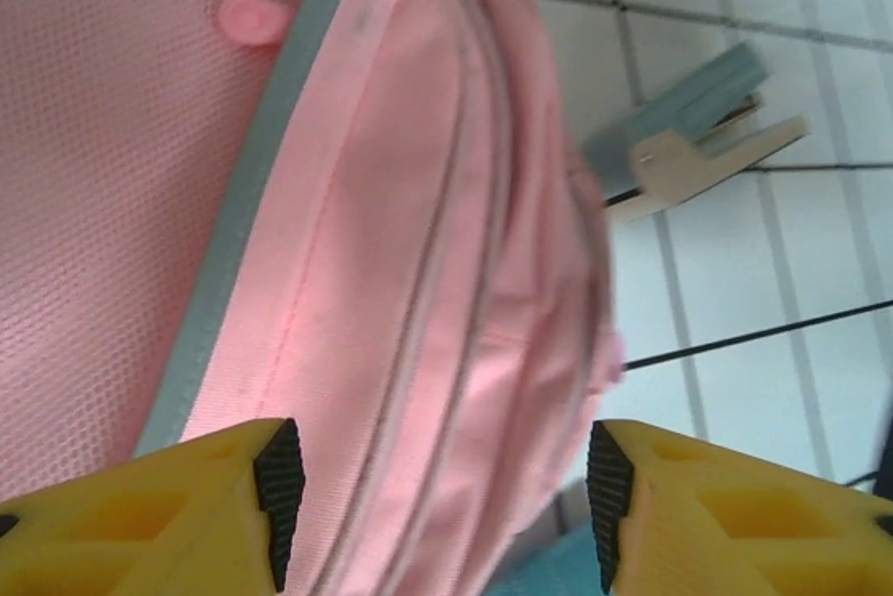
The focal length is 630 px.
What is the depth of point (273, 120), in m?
0.162
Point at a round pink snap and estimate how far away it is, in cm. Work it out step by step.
Position in the image: (251, 19)
Edge pixels: (217, 11), (284, 30)
Apparent size = √((284 - 217)² + (30 - 11)²) = 70 px
Real size ≈ 1.8 cm
Distance = focal length · real size / apparent size = 630 · 1.8 / 70 = 16.2 cm
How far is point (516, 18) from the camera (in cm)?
21.5
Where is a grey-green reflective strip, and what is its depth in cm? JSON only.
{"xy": [216, 278], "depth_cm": 14.9}
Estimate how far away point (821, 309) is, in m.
0.406
